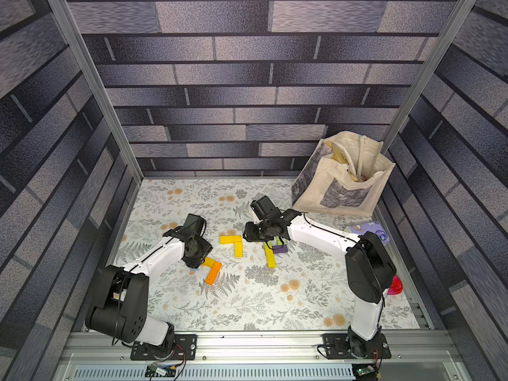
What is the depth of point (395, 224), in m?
1.05
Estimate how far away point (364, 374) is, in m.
0.74
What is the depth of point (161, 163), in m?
1.21
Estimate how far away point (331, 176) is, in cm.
92.7
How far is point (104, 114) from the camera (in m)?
0.96
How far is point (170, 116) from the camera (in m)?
1.01
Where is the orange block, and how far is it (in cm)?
(213, 275), 90.8 cm
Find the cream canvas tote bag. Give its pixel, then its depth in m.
(346, 173), 0.874 m
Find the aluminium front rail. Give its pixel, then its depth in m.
(287, 348), 0.769 m
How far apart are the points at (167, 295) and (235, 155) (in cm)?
69.2
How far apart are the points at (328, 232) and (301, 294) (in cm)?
39.8
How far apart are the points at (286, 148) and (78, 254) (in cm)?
94.6
